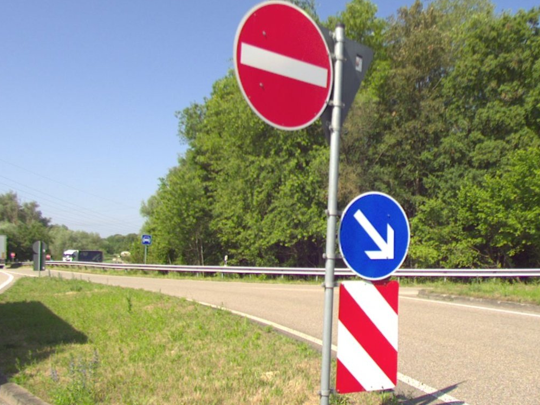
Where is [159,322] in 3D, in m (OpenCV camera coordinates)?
(-1.96, 2.09, 9.74)

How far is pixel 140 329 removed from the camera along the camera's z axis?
909 cm

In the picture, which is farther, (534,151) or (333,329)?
(534,151)

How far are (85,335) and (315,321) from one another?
4298mm

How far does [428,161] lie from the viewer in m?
35.7

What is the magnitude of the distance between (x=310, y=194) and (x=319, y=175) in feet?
8.55

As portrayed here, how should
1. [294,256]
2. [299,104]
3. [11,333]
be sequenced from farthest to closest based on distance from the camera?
1. [294,256]
2. [11,333]
3. [299,104]

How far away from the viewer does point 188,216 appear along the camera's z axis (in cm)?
4087

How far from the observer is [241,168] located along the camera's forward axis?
34243 mm

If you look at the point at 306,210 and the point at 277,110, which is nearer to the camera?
the point at 277,110

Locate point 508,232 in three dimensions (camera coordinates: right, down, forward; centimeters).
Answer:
(1267, 153, 2776)

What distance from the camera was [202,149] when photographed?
132ft

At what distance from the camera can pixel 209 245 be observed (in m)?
41.6

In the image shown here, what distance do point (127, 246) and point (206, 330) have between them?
4313cm

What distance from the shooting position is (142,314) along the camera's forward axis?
1145cm

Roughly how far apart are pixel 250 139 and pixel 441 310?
23193 mm

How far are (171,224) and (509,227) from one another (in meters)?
23.0

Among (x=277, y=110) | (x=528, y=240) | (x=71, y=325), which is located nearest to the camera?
(x=277, y=110)

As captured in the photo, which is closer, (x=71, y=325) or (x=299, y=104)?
(x=299, y=104)

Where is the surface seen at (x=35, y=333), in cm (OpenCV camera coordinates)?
(-388, 212, 917)

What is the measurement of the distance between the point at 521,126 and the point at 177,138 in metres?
39.4

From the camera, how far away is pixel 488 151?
3207cm

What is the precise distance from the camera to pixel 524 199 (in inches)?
1056
